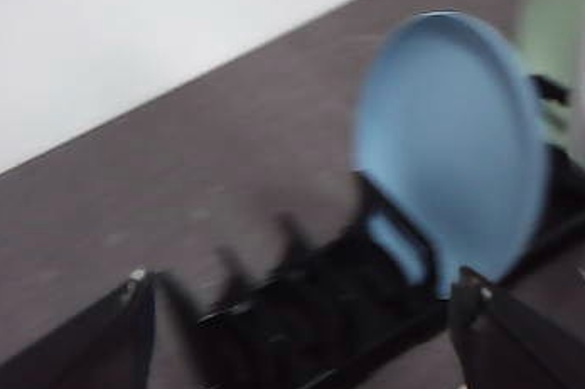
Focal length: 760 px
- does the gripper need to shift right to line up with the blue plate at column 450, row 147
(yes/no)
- Yes
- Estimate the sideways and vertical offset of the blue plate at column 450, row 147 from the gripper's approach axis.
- 0.105 meters right, then 0.125 meters down
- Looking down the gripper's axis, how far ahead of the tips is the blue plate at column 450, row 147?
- ~0.399 meters
